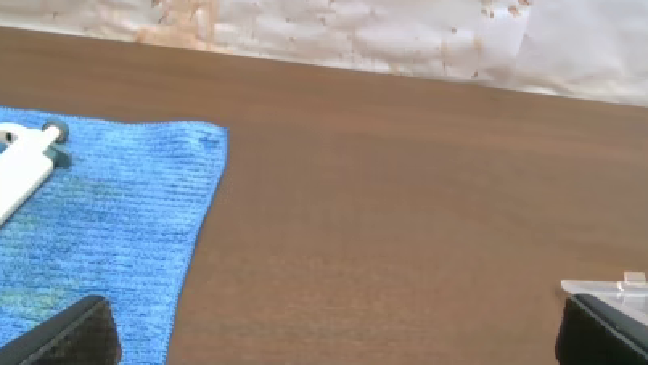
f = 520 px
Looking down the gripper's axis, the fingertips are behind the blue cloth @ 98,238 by 18 cm.
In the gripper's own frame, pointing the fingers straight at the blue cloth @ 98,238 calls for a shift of 15 cm left and 13 cm down.
